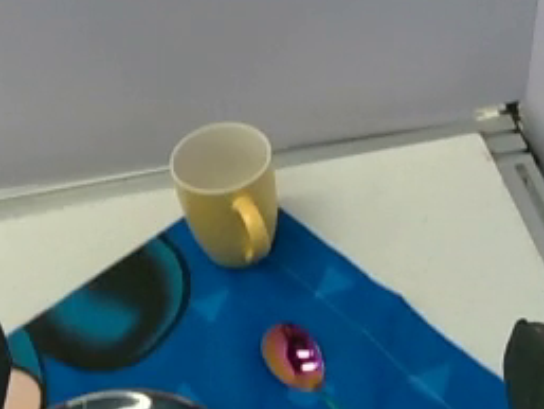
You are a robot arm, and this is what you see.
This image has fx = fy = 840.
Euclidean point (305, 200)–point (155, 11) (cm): 20.8
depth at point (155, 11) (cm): 68.8
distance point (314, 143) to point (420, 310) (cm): 23.1
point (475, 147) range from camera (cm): 77.4
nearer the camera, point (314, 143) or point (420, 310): point (420, 310)
